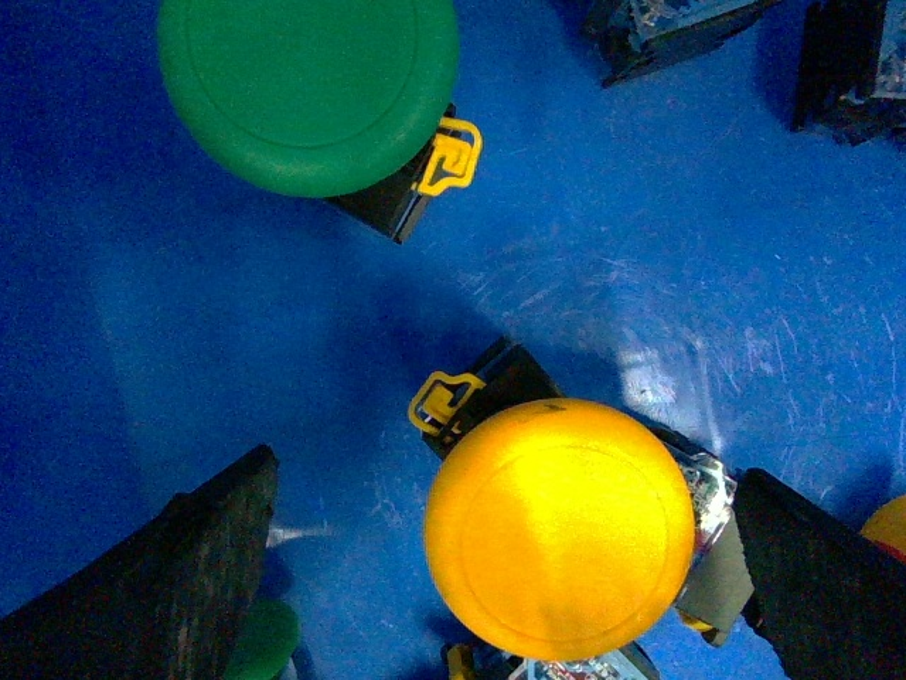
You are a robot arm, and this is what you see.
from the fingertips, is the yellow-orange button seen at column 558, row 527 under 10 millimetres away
No

